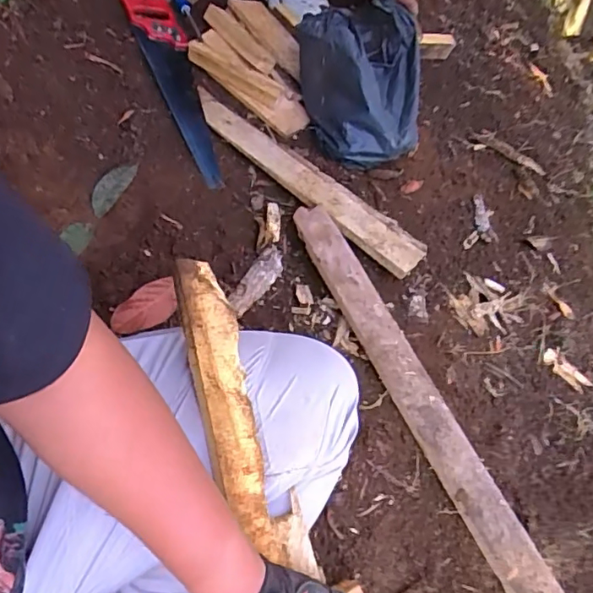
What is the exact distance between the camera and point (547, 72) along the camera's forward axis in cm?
147.8

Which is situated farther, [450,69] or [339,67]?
[450,69]

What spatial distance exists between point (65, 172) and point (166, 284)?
251 millimetres

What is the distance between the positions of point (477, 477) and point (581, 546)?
0.594 feet

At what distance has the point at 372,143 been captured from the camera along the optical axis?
3.152ft

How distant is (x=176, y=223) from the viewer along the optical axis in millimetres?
830

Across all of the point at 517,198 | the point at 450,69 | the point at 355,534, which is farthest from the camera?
the point at 450,69

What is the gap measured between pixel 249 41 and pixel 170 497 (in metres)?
0.942

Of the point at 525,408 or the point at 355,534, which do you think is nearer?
the point at 355,534

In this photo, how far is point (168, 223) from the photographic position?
2.714 ft

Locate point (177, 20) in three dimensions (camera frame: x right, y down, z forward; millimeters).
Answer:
(-238, -548, 1076)

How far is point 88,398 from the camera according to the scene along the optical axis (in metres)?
0.343

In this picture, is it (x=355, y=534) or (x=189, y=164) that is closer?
(x=355, y=534)

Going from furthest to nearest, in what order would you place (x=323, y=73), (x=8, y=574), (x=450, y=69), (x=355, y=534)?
(x=450, y=69) > (x=323, y=73) > (x=355, y=534) > (x=8, y=574)

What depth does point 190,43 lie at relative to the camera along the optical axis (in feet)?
3.383

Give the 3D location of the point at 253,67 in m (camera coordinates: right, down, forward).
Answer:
(-0.083, -0.435, 1.035)

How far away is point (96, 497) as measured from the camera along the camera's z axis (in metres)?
0.370

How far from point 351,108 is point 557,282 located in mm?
487

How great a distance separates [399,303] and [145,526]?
0.568 metres

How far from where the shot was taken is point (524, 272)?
3.224 ft

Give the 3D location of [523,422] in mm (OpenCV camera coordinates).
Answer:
(345, 194, 845)

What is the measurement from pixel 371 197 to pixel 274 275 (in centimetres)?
26.9

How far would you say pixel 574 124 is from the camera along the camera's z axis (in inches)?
58.55
